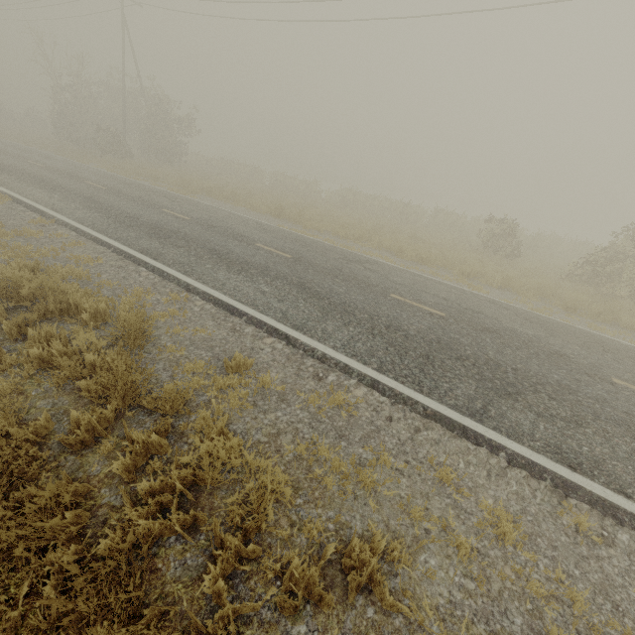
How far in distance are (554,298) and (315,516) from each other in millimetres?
13907

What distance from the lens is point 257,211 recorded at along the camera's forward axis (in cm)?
1786

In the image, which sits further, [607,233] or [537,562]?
[607,233]

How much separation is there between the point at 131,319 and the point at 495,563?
5501mm

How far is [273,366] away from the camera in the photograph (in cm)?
534

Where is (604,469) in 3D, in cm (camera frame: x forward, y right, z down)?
(430, 389, 206)

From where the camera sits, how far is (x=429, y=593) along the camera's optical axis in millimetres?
2807

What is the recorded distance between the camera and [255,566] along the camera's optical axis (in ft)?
9.11

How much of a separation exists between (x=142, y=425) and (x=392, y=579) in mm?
3150

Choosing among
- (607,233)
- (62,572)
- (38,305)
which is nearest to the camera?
(62,572)

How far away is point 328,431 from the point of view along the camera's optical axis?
4285 millimetres

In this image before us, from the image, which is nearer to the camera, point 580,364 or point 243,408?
point 243,408

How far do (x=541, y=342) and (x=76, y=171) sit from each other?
22.9 metres

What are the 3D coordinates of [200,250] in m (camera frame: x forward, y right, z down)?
(9.31, -3.42, -1.96)

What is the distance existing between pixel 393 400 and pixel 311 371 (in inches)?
55.8

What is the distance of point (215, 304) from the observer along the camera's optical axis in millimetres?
6852

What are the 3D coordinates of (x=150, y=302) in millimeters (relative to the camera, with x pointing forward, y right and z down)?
(6551, -3449, -317)

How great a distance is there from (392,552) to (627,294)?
15.7m

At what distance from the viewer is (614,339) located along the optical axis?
9.06 m

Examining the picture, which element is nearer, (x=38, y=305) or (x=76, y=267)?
(x=38, y=305)

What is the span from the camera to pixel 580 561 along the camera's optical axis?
3311 mm

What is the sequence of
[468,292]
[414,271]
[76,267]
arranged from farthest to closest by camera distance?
[414,271] → [468,292] → [76,267]
